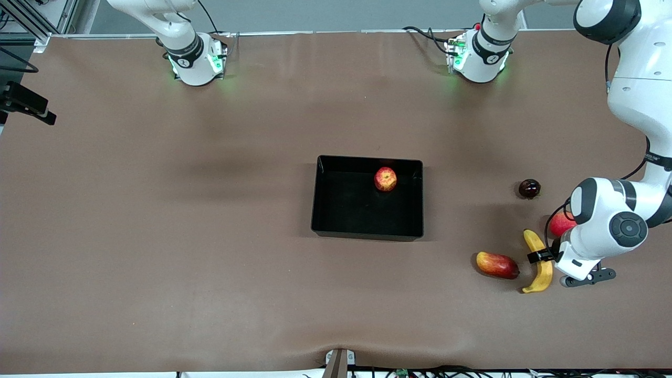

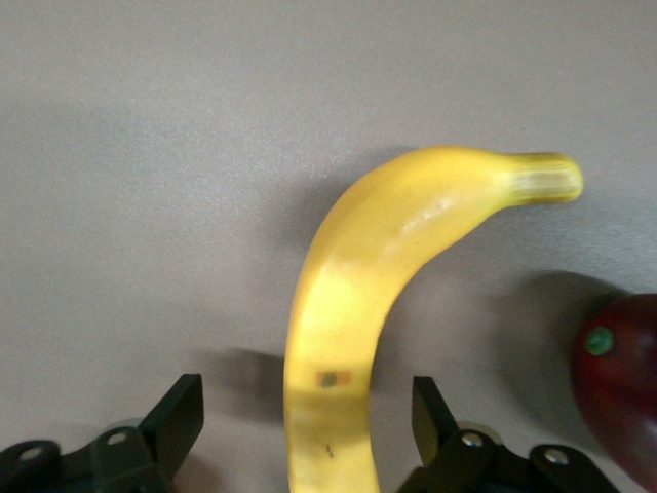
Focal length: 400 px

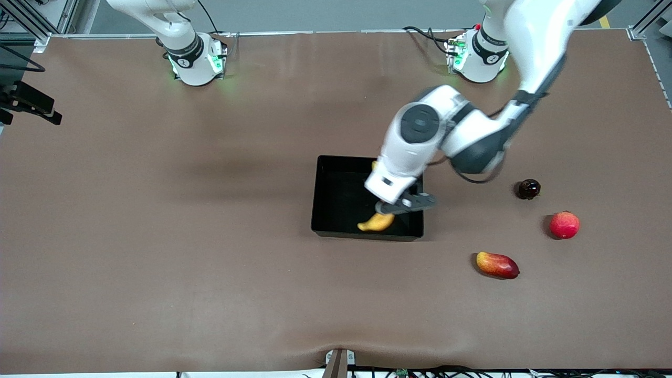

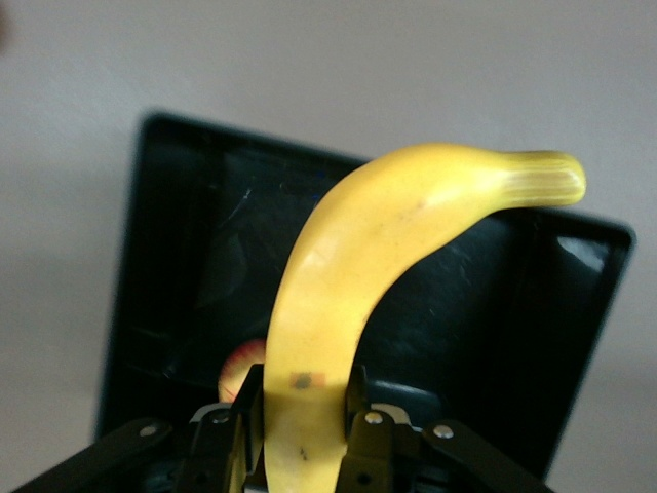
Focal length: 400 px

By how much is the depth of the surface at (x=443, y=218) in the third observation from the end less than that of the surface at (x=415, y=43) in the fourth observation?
0.189 metres

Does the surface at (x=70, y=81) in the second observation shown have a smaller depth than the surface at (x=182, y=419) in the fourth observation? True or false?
true

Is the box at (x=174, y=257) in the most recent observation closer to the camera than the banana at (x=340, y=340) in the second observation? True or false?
false

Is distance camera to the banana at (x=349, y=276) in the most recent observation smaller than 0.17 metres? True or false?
true

